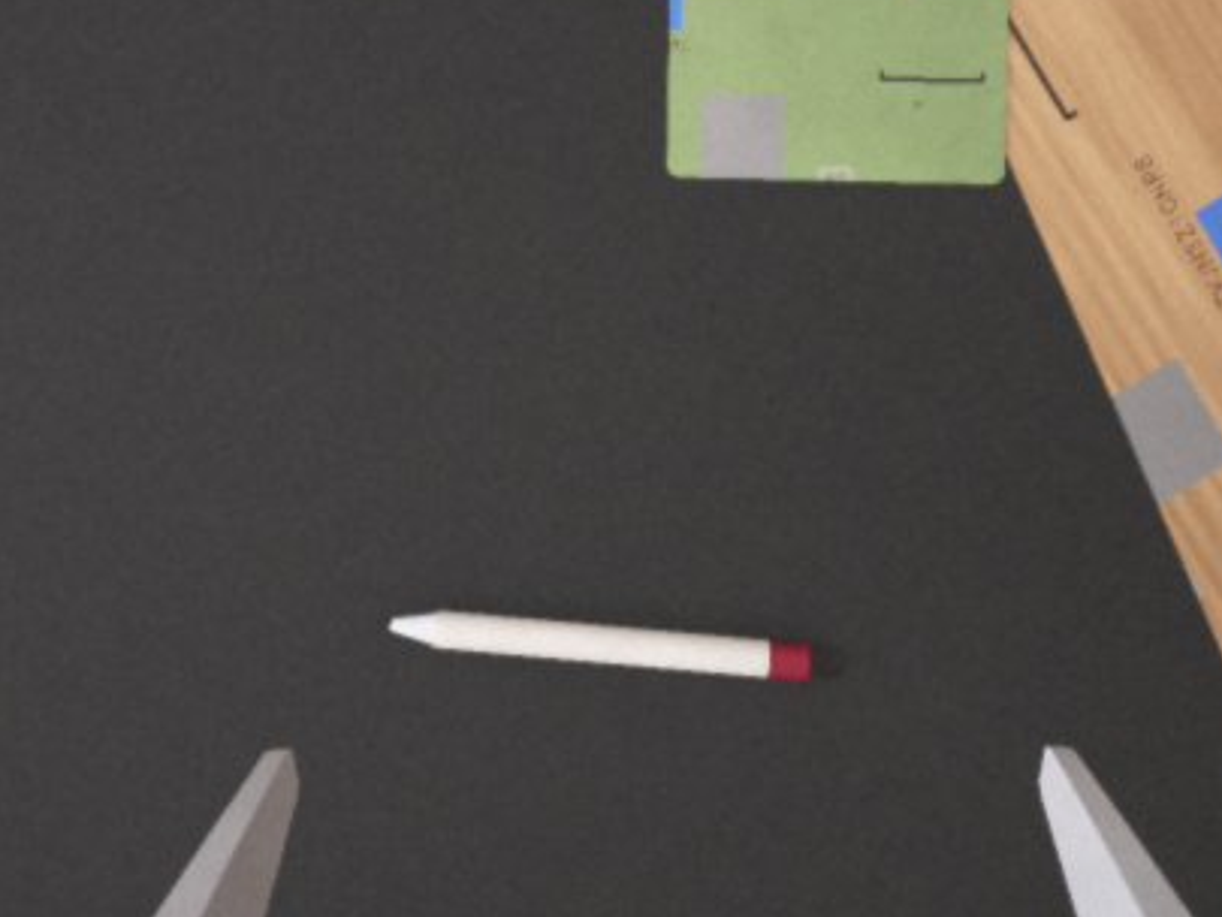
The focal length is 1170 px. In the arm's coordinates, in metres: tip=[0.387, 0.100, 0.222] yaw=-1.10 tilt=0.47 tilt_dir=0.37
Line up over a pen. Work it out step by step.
Pen: at (607, 644)
Spot straight below the gripper: (627, 540)
Error right in the image ≈ -0.006 m
Error up in the image ≈ -0.024 m
Image right, in the arm's axes = (cos(yaw), sin(yaw)) = (cos(-1.10), sin(-1.10)) = (0.454, -0.891)
Image up, in the arm's axes = (-sin(yaw), cos(yaw)) = (0.891, 0.454)
Move = error right × image right + error up × image up = -0.006 × (0.454, -0.891) + (-0.024) × (0.891, 0.454) = (-0.024, -0.006) m
Goal = tip + move = (0.387, 0.100) + (-0.024, -0.006) = (0.363, 0.094) m
Length of the move = √((-0.024)² + (-0.006)²) = 0.025 m
Lined up to begin with (within 0.02 m)? 0.025 ≥ 0.02, so no
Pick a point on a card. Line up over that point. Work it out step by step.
Card: at (837, 73)
Spot straight below the gripper: (627, 540)
Error right in the image ≈ 0.053 m
Error up in the image ≈ 0.118 m
Image right, in the arm's axes = (cos(yaw), sin(yaw)) = (cos(-1.10), sin(-1.10)) = (0.454, -0.891)
Image up, in the arm's axes = (-sin(yaw), cos(yaw)) = (0.891, 0.454)
Move = error right × image right + error up × image up = 0.053 × (0.454, -0.891) + 0.118 × (0.891, 0.454) = (0.129, 0.006) m
Goal = tip + move = (0.387, 0.100) + (0.129, 0.006) = (0.516, 0.106) m
Length of the move = √(0.129² + 0.006²) = 0.129 m
Lined up to begin with (within 0.02 m)? 0.129 ≥ 0.02, so no
